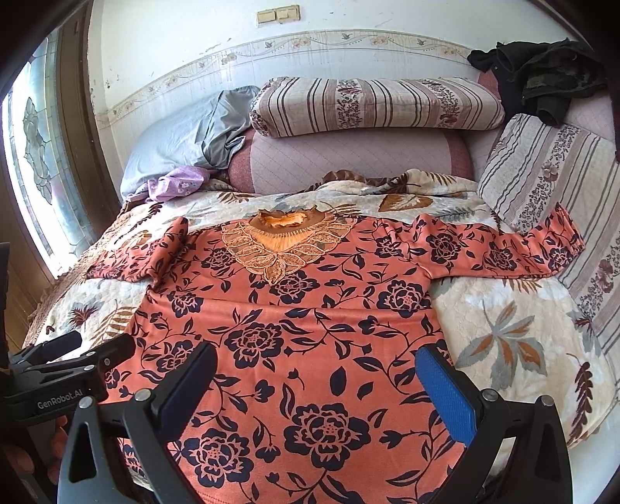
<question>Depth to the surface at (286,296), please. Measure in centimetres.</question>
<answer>roughly 34.9cm</answer>
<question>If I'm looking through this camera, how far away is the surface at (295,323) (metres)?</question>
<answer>roughly 0.300m</answer>
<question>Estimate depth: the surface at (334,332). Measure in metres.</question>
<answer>roughly 0.288m</answer>
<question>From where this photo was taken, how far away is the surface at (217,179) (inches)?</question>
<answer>roughly 28.1in</answer>
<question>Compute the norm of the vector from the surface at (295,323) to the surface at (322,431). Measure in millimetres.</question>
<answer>roughly 142mm</answer>
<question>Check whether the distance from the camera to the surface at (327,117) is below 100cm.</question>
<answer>yes</answer>
